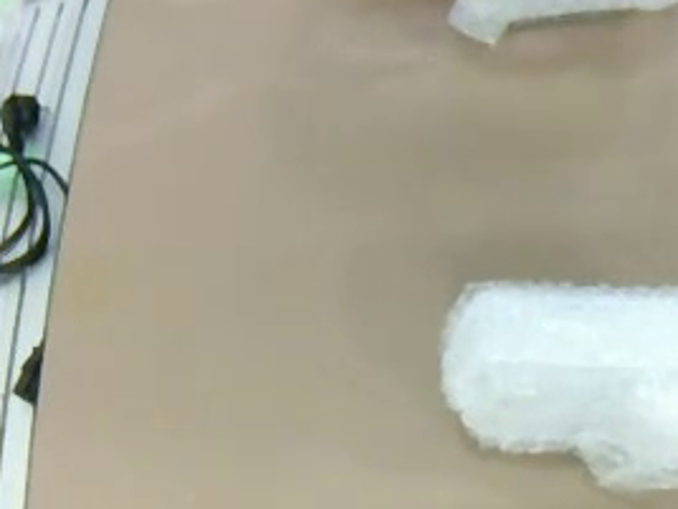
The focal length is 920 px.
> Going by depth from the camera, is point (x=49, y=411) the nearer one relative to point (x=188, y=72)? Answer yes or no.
yes
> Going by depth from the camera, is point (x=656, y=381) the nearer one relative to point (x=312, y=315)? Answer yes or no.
yes
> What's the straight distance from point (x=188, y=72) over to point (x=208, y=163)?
94 mm
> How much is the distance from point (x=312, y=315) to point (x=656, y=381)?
221 mm
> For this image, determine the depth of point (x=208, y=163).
634 mm
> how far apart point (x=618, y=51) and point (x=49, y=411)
452 mm
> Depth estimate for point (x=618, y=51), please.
622 mm
